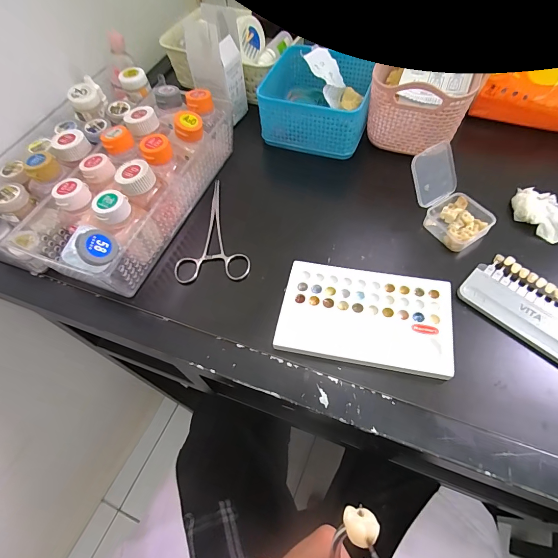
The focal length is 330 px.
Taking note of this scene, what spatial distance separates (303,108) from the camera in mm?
399

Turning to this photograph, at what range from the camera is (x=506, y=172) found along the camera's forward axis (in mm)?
485

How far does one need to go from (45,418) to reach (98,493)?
0.36 meters

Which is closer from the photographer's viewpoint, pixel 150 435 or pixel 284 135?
pixel 284 135

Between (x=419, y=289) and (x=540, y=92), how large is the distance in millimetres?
307

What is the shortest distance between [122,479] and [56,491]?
0.25 meters

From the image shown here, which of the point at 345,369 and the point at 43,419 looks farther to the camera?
the point at 43,419

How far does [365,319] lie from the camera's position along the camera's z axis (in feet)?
0.98

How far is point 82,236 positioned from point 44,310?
182mm

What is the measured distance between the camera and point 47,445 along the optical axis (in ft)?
1.94

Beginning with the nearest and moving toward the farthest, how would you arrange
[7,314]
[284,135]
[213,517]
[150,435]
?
[213,517]
[284,135]
[7,314]
[150,435]

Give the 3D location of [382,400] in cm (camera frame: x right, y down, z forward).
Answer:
(8.6, 10.1, 26.3)

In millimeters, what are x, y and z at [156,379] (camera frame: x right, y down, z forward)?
(-183, 152, 487)

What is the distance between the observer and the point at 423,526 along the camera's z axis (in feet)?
1.01

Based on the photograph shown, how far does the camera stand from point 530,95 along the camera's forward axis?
40.3 cm

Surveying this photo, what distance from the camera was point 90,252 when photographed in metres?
0.27

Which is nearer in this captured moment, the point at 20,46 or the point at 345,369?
the point at 345,369

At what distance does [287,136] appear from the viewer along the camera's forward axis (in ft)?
1.41

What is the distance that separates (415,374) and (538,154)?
0.40m

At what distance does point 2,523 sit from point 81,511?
0.23 metres

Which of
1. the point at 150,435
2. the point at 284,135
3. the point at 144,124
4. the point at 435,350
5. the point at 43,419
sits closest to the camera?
the point at 435,350

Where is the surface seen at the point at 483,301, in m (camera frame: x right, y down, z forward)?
(0.193, 0.022, 0.303)

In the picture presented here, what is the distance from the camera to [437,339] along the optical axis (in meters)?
0.28
